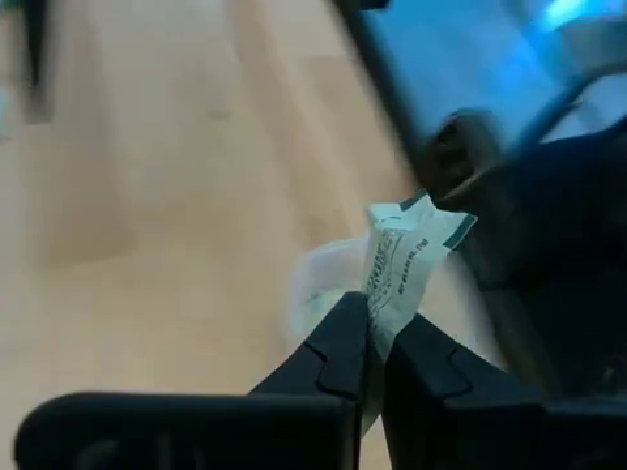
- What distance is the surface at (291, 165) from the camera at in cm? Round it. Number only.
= 28
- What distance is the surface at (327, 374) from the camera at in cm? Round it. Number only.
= 6
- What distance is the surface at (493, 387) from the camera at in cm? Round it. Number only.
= 6
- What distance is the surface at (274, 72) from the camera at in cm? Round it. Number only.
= 31
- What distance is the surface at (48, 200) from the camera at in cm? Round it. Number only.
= 22
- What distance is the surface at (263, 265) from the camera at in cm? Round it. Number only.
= 24
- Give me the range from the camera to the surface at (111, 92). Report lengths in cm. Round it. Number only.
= 27
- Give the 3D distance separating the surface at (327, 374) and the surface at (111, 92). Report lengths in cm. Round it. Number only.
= 26
